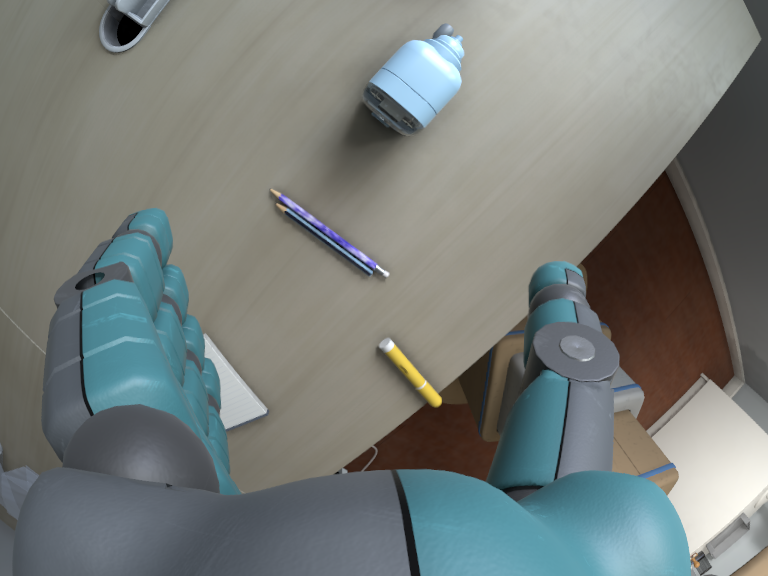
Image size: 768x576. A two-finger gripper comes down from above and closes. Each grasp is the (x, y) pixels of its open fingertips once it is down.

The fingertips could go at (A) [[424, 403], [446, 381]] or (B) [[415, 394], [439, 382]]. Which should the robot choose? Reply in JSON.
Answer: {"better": "B", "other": "off_balance"}

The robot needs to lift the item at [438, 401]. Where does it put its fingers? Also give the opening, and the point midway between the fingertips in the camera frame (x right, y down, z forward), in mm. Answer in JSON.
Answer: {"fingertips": [[399, 379], [424, 364]], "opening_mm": 38, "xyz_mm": [35, 106, 467]}

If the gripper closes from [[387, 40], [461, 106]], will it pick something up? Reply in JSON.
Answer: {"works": true}

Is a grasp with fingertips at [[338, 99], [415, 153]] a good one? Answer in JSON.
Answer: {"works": false, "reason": "slips"}

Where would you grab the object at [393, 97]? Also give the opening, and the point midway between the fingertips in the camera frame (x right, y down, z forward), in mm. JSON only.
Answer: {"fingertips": [[386, 45], [457, 106]], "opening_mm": 83, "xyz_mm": [33, -183, 288]}

